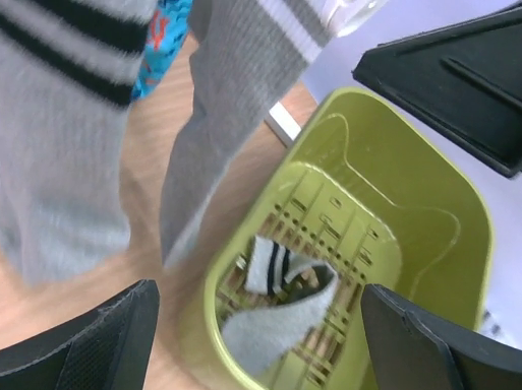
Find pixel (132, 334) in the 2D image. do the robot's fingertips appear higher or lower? higher
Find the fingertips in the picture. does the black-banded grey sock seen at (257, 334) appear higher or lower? lower
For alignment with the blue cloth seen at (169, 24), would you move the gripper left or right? left
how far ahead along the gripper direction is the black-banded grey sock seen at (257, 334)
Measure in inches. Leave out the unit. 4.7
